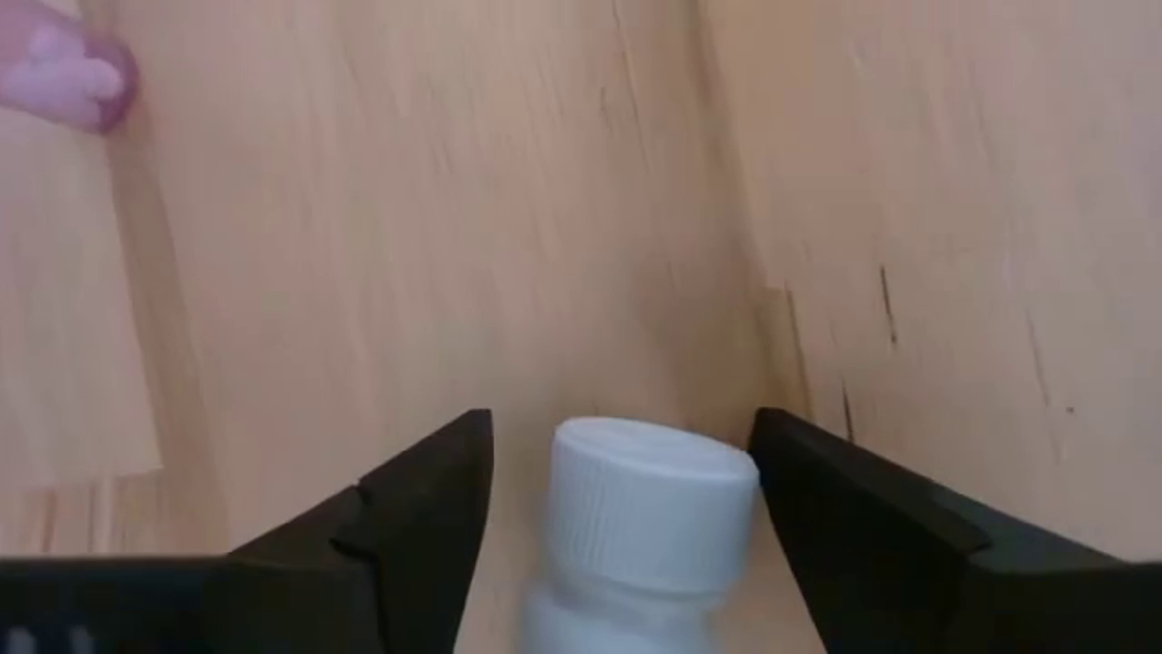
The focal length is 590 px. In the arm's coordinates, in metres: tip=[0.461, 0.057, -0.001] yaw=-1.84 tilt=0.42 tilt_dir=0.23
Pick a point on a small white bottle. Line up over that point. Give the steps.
Small white bottle: at (650, 487)
Where the gripper would land: (631, 432)
Error right in the image ~ 0.005 m
Error up in the image ~ -0.005 m
Image right, in the arm's axes = (cos(yaw), sin(yaw)) = (cos(-1.84), sin(-1.84)) = (-0.266, -0.964)
Image up, in the arm's axes = (-sin(yaw), cos(yaw)) = (0.964, -0.266)
Move = error right * image right + error up * image up = 0.005 * (-0.266, -0.964) + (-0.005) * (0.964, -0.266) = (-0.006, -0.003) m
Target = tip + move = (0.461, 0.057) + (-0.006, -0.003) = (0.455, 0.054) m
Distance to move = sqrt((-0.006)**2 + (-0.003)**2) = 0.007 m
Lined up before the move (within 0.02 m)? 0.007 < 0.02, so yes
